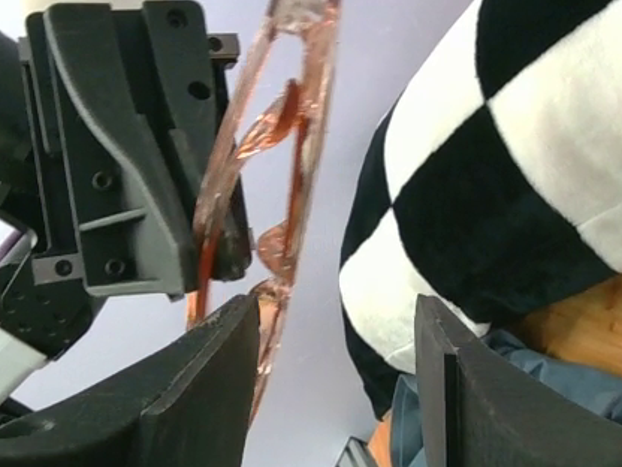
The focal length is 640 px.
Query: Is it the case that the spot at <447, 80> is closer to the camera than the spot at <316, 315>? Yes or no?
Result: yes
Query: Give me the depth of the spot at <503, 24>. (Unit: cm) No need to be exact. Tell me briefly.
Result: Estimated at 43 centimetres.
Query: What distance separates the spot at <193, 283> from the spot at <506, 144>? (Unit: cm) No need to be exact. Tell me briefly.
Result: I get 31 centimetres.
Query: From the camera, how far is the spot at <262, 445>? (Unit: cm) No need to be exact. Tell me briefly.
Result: Roughly 87 centimetres from the viewpoint.
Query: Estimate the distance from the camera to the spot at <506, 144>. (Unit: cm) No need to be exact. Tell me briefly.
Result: About 43 centimetres.
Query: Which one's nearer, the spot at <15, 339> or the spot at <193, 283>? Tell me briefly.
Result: It looks like the spot at <193, 283> is nearer.
